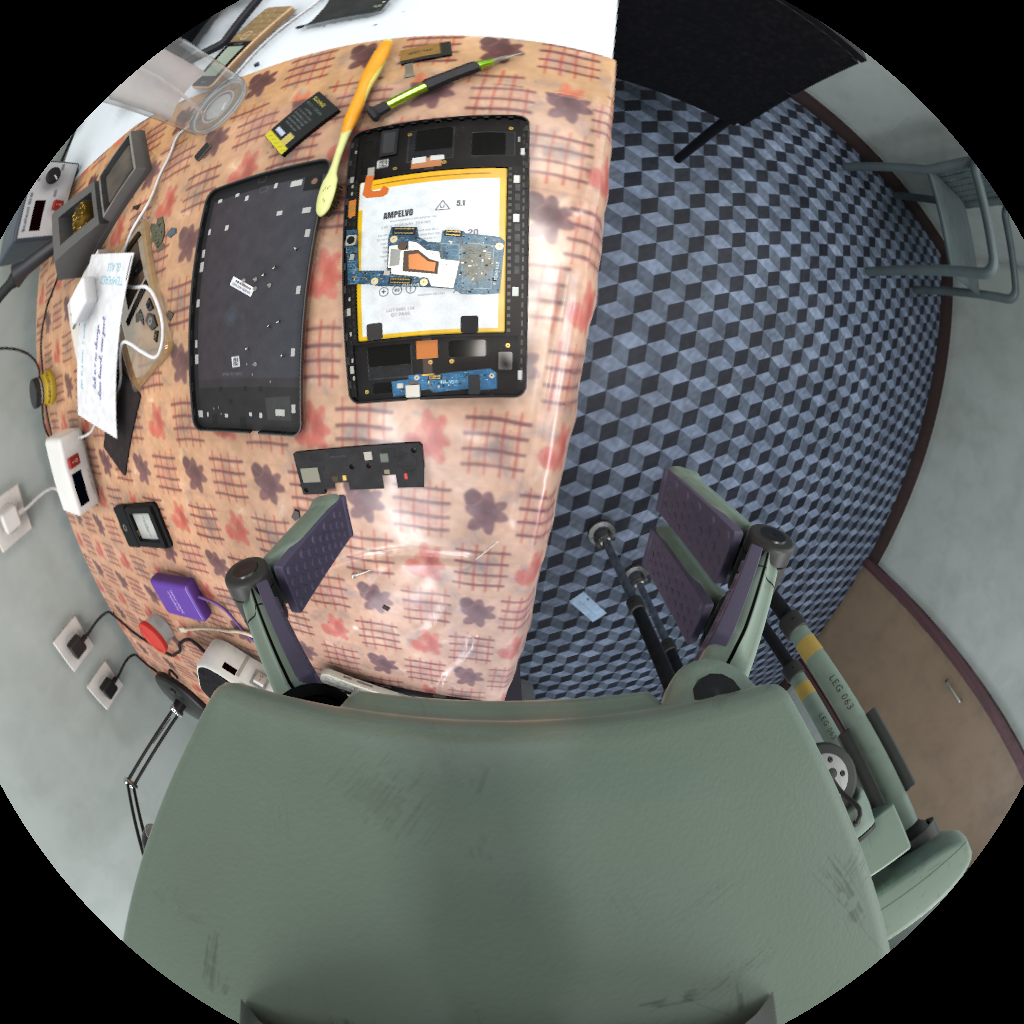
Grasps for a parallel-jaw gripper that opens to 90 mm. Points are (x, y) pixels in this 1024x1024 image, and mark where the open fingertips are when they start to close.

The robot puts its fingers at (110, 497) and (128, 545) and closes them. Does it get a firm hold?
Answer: No

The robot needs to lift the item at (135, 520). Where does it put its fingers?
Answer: [[129, 492], [160, 551]]

